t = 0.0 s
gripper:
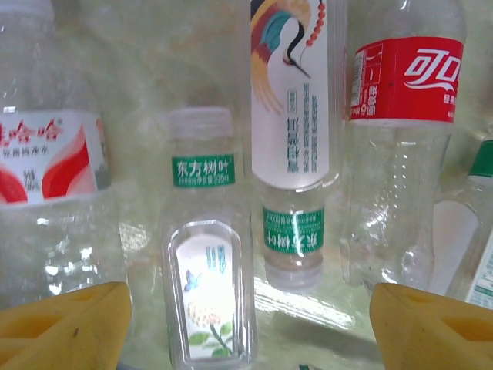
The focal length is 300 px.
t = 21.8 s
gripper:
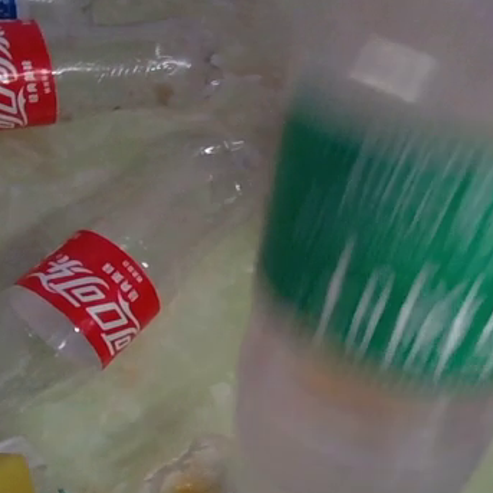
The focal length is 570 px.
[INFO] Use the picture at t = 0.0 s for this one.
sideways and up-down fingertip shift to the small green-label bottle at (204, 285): Left 0.027 m, then down 0.066 m.
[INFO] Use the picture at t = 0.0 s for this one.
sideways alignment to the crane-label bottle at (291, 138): Right 0.021 m.
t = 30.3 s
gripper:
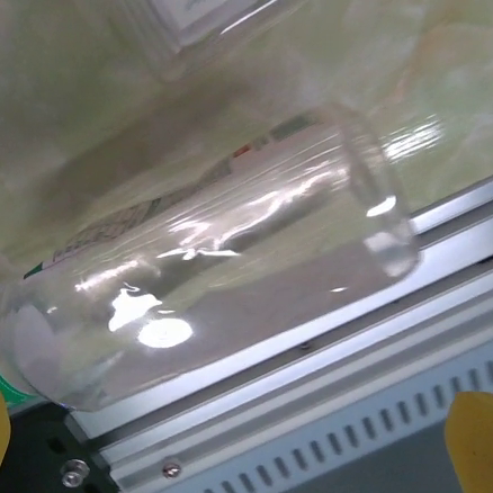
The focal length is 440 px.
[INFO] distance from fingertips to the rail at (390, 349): 0.166 m.
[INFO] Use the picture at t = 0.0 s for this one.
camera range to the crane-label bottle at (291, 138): 0.163 m.
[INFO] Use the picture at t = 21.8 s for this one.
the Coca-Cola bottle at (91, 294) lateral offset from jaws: Left 0.108 m.
